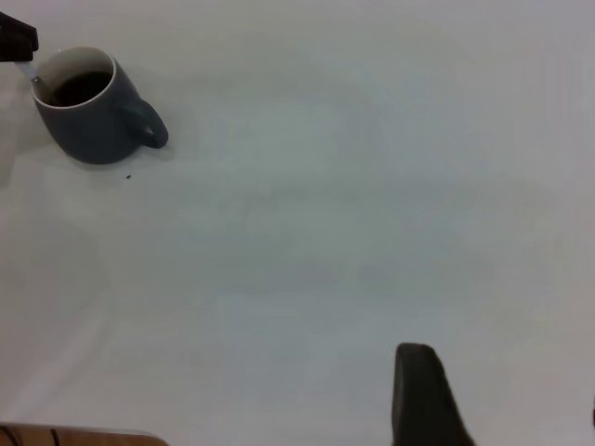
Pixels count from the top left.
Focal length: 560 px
### I'd like to know the width of the cup. In inches, please.
3.8 inches.

### How far back from the lens is the cup in inches?
22.1 inches.

